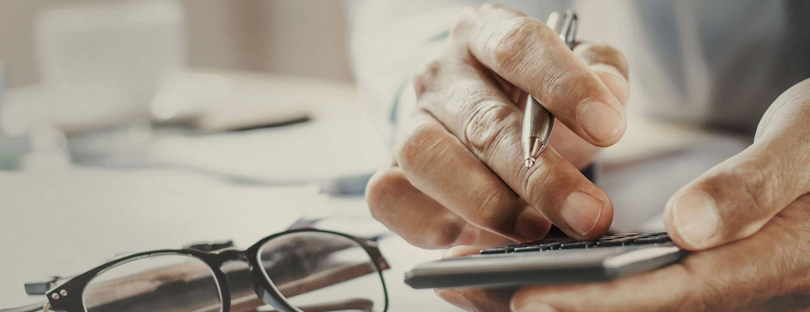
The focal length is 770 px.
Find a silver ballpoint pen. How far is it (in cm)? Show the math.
Location: (533, 107)
Opposite edges: (525, 166), (568, 9)
Apparent size = √((568 − 525)² + (166 − 9)²) = 163 px
Real size ≈ 6.7 cm
Distance from the camera = focal length × real size / apparent size = 770 × 6.7 / 163 = 31.7 cm
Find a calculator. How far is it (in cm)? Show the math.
Location: (551, 261)
Opposite edges: (405, 278), (687, 251)
Apparent size = √((687 − 405)² + (278 − 251)²) = 283 px
Real size ≈ 9.0 cm
Distance from the camera = focal length × real size / apparent size = 770 × 9.0 / 283 = 24.5 cm
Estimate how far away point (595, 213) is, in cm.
29.4
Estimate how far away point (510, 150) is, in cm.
32.5
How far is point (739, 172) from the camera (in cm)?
26.9
